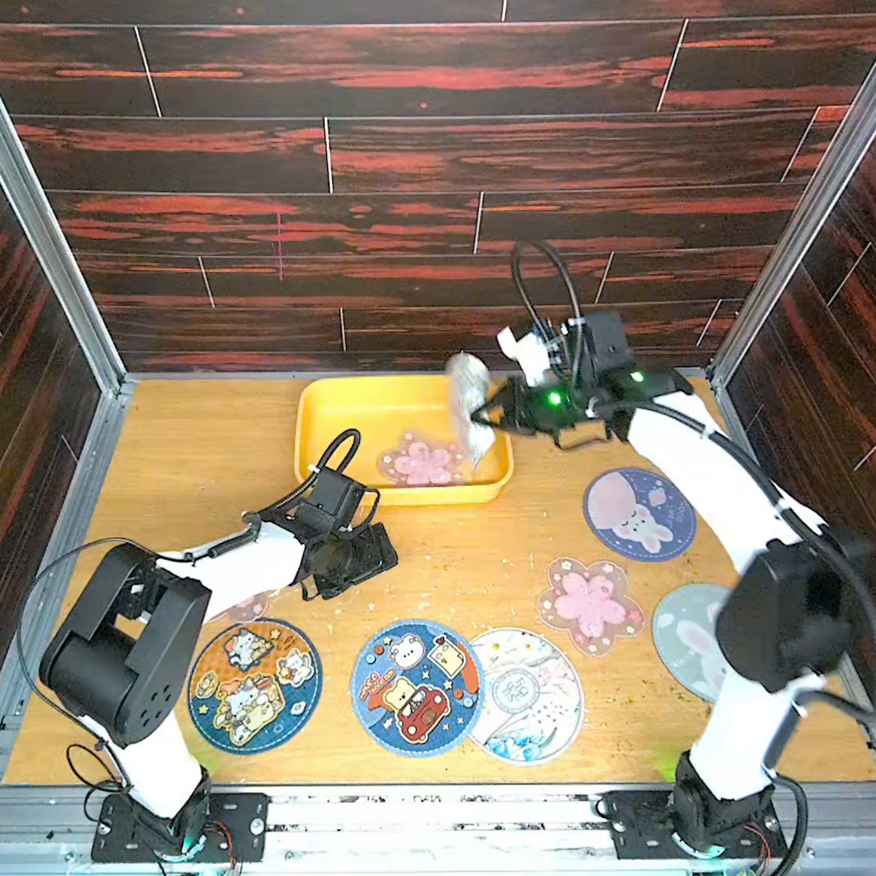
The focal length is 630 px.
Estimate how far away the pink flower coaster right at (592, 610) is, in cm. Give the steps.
Opposite edges: (589, 656), (595, 563)
True size: about 14.0 cm
Size in the image = sqrt((595 - 589)^2 + (656 - 563)^2) = 93 px
Distance from the camera = focal length * true size / size in the image = 630 * 14.0 / 93 = 94.8 cm
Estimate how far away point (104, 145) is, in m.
0.90
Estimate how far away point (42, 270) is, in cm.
102.5
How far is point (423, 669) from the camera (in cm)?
86.5
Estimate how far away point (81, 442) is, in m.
1.17
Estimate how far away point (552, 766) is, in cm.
78.8
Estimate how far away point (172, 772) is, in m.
0.61
